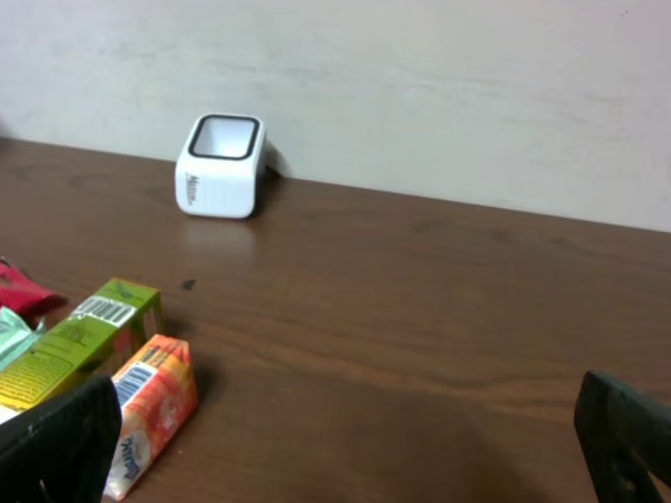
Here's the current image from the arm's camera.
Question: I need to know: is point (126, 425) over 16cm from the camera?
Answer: yep

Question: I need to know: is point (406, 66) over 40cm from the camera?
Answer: yep

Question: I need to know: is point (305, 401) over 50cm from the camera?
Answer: nope

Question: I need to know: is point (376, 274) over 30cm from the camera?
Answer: yep

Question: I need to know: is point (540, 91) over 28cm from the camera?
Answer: yep

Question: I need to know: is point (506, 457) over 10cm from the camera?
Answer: yep

